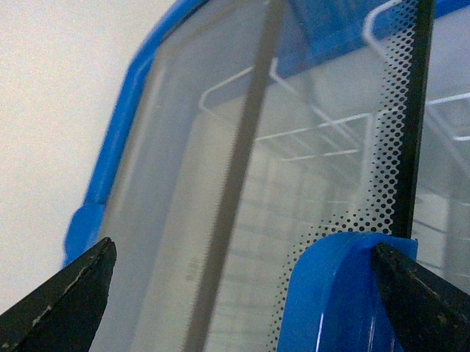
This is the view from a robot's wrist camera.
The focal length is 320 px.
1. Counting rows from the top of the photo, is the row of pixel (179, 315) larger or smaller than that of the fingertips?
larger
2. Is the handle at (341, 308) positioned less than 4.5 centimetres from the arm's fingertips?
yes
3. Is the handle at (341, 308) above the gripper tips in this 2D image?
no
